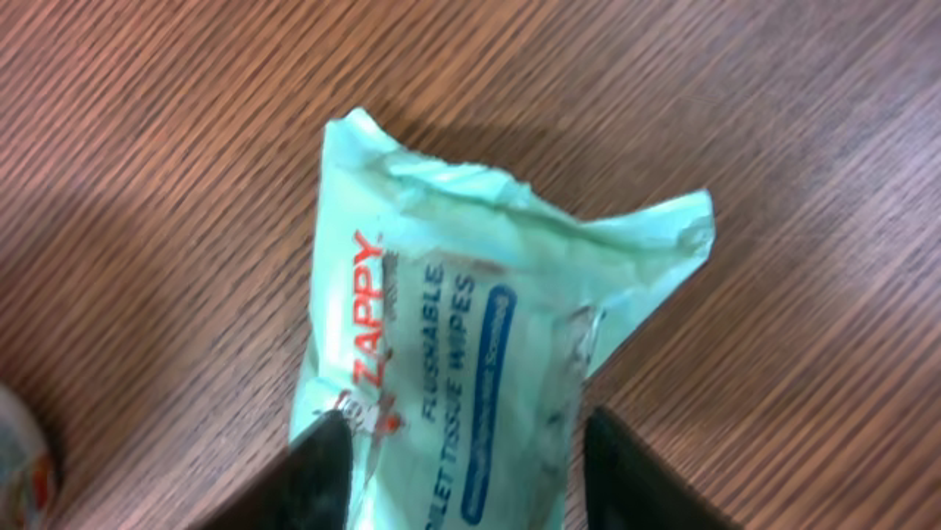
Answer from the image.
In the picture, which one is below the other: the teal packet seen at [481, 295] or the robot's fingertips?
The robot's fingertips
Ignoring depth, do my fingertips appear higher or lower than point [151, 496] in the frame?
Higher
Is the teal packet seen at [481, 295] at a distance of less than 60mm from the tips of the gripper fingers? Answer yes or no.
Yes
